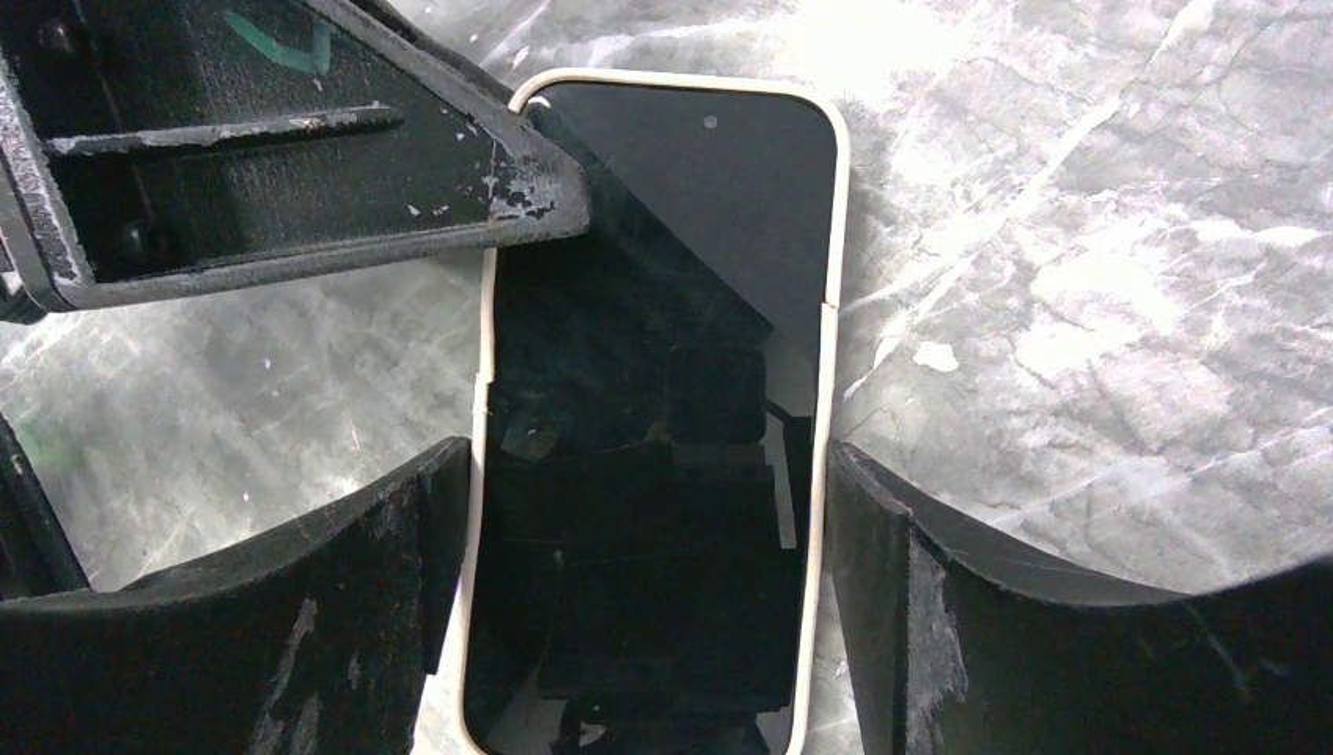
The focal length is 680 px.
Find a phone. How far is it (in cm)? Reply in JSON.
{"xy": [640, 582], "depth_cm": 14.3}
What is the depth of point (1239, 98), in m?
0.132
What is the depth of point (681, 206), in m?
0.144
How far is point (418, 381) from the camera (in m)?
0.201
